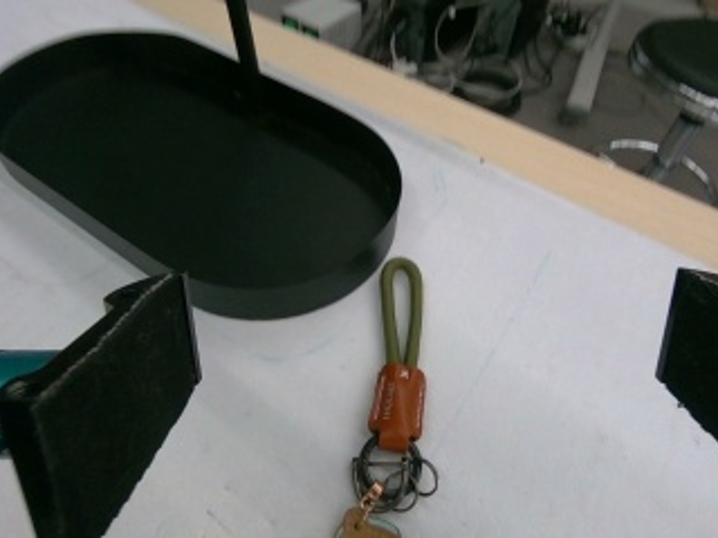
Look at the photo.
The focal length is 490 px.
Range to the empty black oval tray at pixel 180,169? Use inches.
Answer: ~12.6 in
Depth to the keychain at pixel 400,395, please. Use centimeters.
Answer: ~22.0 cm
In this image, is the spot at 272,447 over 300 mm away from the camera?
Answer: no
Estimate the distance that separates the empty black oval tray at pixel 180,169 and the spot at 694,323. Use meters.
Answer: ~0.304 m
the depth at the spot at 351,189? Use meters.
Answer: ~0.315 m
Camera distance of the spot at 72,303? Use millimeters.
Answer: ~258 mm
